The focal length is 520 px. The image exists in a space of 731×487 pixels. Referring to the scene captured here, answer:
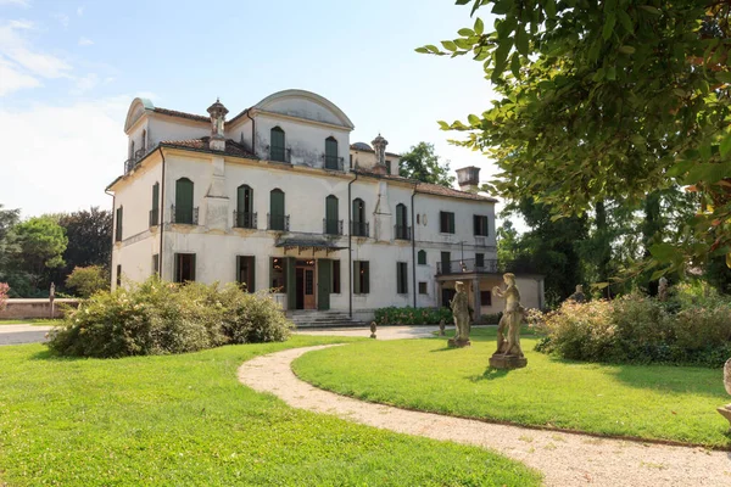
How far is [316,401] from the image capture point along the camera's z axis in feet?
26.5

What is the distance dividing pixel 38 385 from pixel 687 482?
945 cm

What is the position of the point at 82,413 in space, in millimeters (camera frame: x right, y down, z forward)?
(-3686, 2212, 6730)

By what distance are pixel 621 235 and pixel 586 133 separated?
27.4 meters

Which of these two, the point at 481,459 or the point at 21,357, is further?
the point at 21,357

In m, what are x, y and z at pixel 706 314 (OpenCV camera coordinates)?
(8.16, 1.71, 12.39)

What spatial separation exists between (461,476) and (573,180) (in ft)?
8.55

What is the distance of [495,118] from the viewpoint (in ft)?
11.4

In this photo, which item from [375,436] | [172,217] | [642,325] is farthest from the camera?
[172,217]

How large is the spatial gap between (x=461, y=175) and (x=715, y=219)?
38981 millimetres

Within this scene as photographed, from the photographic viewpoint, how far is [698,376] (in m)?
9.62

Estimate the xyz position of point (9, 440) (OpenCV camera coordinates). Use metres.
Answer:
(-3.83, 2.12, 5.56)

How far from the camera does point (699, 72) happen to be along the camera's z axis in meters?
2.76

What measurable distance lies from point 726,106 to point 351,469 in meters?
3.90

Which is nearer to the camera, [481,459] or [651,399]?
[481,459]

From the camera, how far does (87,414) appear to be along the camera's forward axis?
668cm

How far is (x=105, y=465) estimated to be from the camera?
477 cm

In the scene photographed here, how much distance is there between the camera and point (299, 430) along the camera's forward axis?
5.99m

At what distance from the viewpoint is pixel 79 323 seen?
1385 centimetres

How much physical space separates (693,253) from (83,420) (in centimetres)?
683

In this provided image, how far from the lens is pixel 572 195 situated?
152 inches

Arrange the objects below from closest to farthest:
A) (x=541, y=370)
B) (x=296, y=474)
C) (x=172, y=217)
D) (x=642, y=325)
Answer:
(x=296, y=474)
(x=541, y=370)
(x=642, y=325)
(x=172, y=217)

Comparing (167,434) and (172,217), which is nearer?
(167,434)
